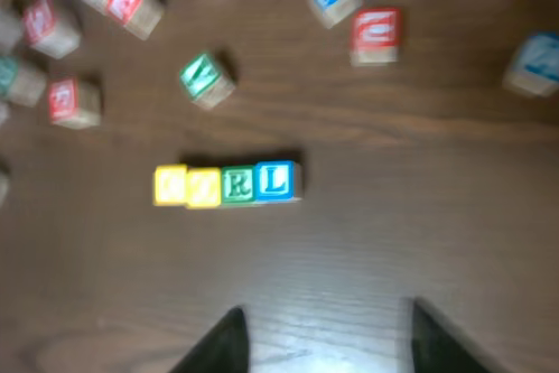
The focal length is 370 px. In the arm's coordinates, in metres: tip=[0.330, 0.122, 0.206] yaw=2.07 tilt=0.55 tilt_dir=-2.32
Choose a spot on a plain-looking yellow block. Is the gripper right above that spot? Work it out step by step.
Plain-looking yellow block: at (204, 177)
Going straight down, the gripper lands at: (368, 264)
Gap right in the picture ≈ -0.132 m
Gap up in the picture ≈ 0.071 m
Picture right, in the arm's axes = (cos(yaw), sin(yaw)) = (cos(2.07), sin(2.07)) = (-0.479, 0.878)
Picture up, in the arm's axes = (-sin(yaw), cos(yaw)) = (-0.878, -0.479)
Move = gap right * picture right + gap up * picture up = -0.132 * (-0.479, 0.878) + 0.071 * (-0.878, -0.479) = (0.001, -0.150) m
Target = tip + move = (0.330, 0.122) + (0.001, -0.150) = (0.331, -0.028) m
Distance to move = sqrt(0.001^2 + (-0.150)^2) = 0.150 m
Lined up (within 0.02 m)? 0.150 >= 0.02, so no
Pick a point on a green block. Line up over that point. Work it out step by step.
Green block: at (239, 183)
Going straight down, the gripper lands at: (368, 264)
Gap right in the picture ≈ -0.101 m
Gap up in the picture ≈ 0.065 m
Picture right, in the arm's axes = (cos(yaw), sin(yaw)) = (cos(2.07), sin(2.07)) = (-0.479, 0.878)
Picture up, in the arm's axes = (-sin(yaw), cos(yaw)) = (-0.878, -0.479)
Move = gap right * picture right + gap up * picture up = -0.101 * (-0.479, 0.878) + 0.065 * (-0.878, -0.479) = (-0.009, -0.120) m
Target = tip + move = (0.330, 0.122) + (-0.009, -0.120) = (0.321, 0.002) m
Distance to move = sqrt((-0.009)^2 + (-0.120)^2) = 0.120 m
Lined up before moving (within 0.02 m)? 0.120 >= 0.02, so no
